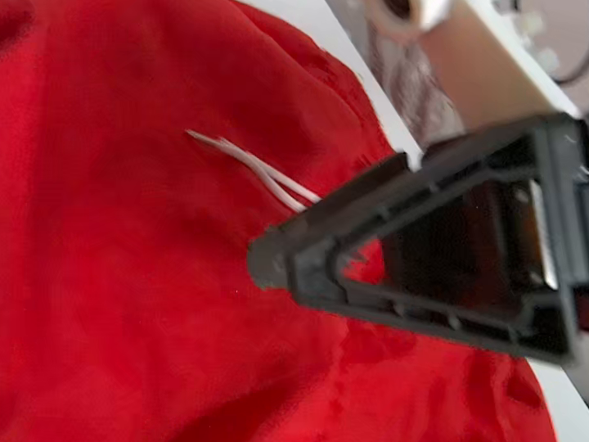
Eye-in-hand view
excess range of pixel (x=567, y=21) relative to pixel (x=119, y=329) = 35.2 cm
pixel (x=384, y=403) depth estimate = 32.9 cm
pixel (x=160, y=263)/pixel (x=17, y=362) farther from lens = Pixel (x=160, y=263)
